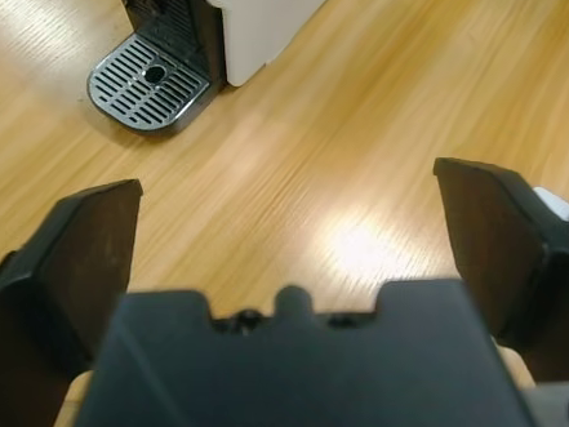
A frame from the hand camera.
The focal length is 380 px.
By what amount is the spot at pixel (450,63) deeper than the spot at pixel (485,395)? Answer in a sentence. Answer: The distance from the camera to the spot at pixel (450,63) exceeds that to the spot at pixel (485,395) by 0.348 m.
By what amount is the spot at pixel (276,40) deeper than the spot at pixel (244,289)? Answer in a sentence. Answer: The distance from the camera to the spot at pixel (276,40) exceeds that to the spot at pixel (244,289) by 0.056 m.
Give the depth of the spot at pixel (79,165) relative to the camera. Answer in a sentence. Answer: The camera is separated from the spot at pixel (79,165) by 0.314 m.
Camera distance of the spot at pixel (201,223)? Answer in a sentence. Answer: The scene depth at the spot at pixel (201,223) is 0.311 m.
